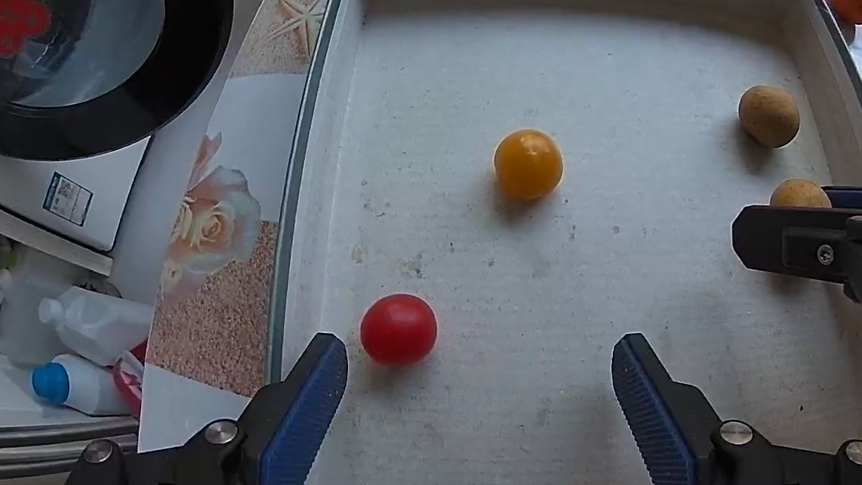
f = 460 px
Question: For a person standing where the camera is and facing the same way, which hand, left or right, is nearer to the brown round fruit at pixel (770, 115)?
Answer: Right.

Question: With pixel rows counted downward from the top edge, which has the smaller row number, the red cherry tomato at pixel (398, 330) or the brown round fruit at pixel (770, 115)?
Answer: The brown round fruit.

Question: Suppose the image is rotated 180 degrees. Which of the red cherry tomato at pixel (398, 330) or the brown round fruit at pixel (770, 115) would end up nearer the bottom edge?
Answer: The brown round fruit.

Question: If I add a logo on one half, which half keeps it off the brown round fruit at pixel (770, 115), left or right?
Answer: Left.

